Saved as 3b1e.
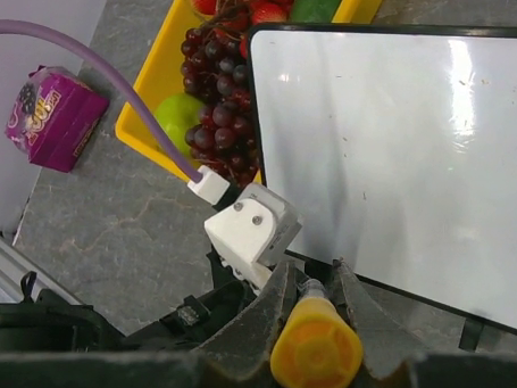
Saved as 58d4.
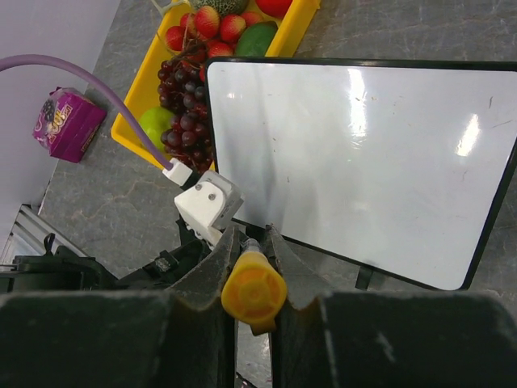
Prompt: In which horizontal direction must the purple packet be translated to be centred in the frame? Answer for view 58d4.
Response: right

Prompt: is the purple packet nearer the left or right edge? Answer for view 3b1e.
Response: left

